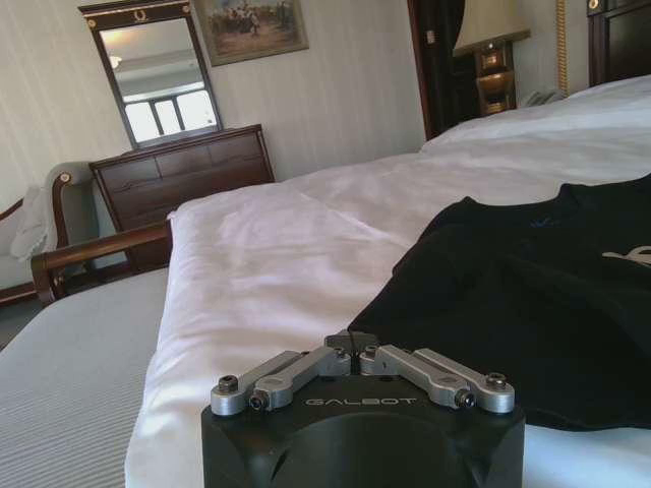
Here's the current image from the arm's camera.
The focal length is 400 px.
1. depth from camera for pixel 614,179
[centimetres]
62.1 centimetres.
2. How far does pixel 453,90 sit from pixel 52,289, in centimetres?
338.7 centimetres.
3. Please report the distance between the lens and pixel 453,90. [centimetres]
355.1 centimetres.
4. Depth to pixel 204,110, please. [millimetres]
3111 millimetres.
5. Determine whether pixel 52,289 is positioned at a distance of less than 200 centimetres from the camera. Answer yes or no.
Yes.
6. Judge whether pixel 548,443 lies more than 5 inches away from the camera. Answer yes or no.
Yes.
